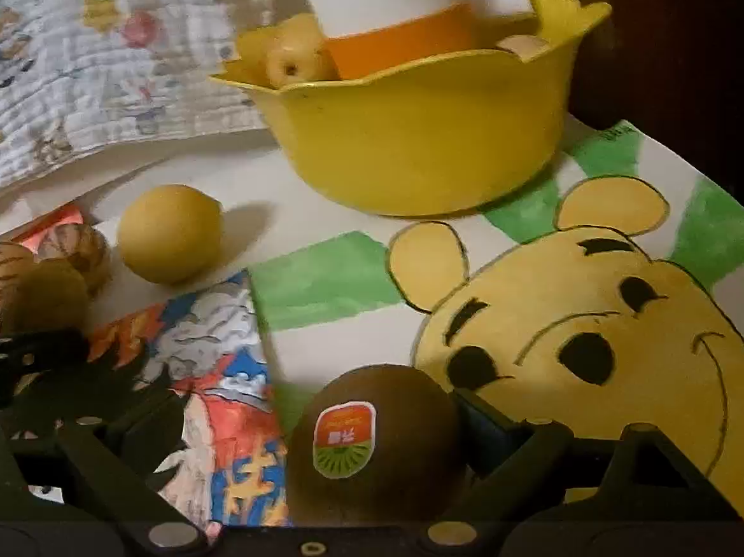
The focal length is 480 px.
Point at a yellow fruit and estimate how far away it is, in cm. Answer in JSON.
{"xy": [172, 227], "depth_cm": 24.8}
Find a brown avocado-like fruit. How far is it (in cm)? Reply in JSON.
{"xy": [405, 474], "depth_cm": 9.6}
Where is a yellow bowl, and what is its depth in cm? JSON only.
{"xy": [447, 133], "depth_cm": 18.9}
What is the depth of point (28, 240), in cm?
36.4
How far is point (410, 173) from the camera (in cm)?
21.3
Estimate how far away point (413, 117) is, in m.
0.183
